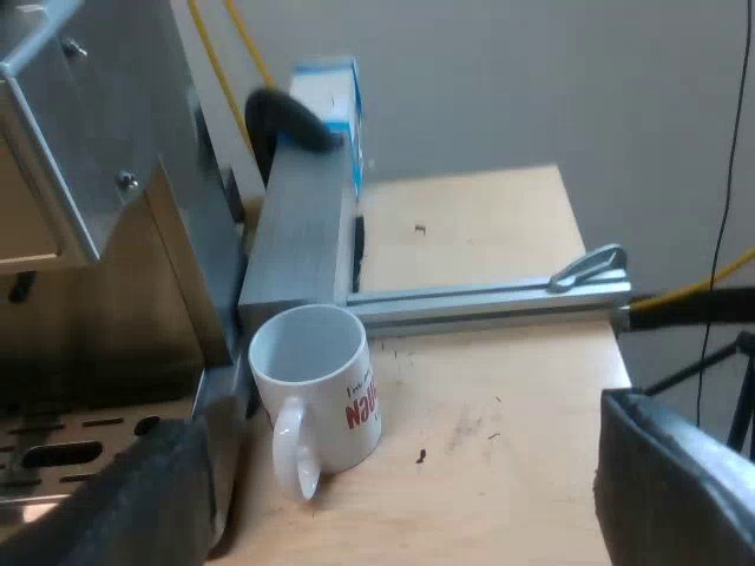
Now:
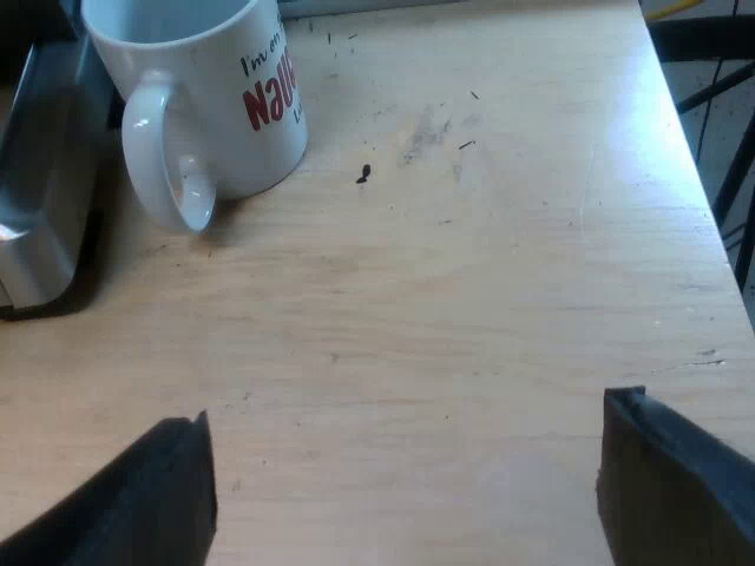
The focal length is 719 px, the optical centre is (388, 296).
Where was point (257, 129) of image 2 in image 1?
[351, 428]
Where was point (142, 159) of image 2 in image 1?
[284, 455]
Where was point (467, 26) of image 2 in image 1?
[492, 347]
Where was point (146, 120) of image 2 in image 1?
[288, 430]
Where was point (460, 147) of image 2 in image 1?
[489, 438]
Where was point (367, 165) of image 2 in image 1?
[423, 450]
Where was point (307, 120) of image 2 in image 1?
[382, 418]
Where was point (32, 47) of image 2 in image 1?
[204, 370]
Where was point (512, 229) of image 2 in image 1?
[528, 501]
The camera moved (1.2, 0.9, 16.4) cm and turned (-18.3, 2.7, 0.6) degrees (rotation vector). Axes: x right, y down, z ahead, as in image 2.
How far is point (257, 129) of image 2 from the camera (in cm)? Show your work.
Same point in image 1: (351, 428)
Lens distortion: small
Without the rotation = (351, 428) rotated by (18.3, -2.7, -0.6) degrees = (317, 197)
Shift in y = 197 − 129 = 68 px
Pixels from centre = 197 − 296 = -99 px
Depth = (focal length × move down − pixels from centre × move ahead) ÷ shift = (719 × 0.9 − (-99) × 16.4) ÷ 68 = (647.1 − (-1623.6)) ÷ 68 = 2270.7 ÷ 68 = 33.4 cm
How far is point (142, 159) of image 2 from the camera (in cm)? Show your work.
Same point in image 1: (284, 455)
Lens distortion: small
Without the rotation = (284, 455) rotated by (18.3, -2.7, -0.6) degrees = (252, 224)
Shift in x = 252 − 142 = 110 px
Pixels from centre = 252 − 388 = -136 px
Depth = (focal length × move right − pixels from centre × move ahead) ÷ shift = (719 × 1.2 − (-136) × 16.4) ÷ 110 = (862.8 − (-2230.4)) ÷ 110 = 3093.2 ÷ 110 = 28.1 cm
